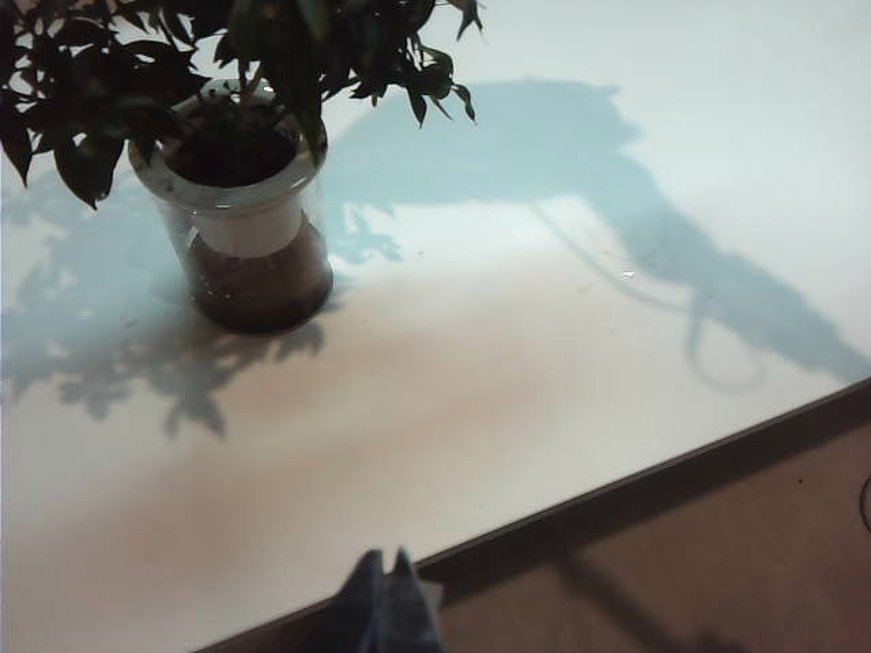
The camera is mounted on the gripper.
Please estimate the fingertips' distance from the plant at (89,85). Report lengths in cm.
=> 23.0 centimetres
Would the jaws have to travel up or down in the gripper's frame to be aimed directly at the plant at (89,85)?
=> up
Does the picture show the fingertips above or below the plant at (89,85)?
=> below
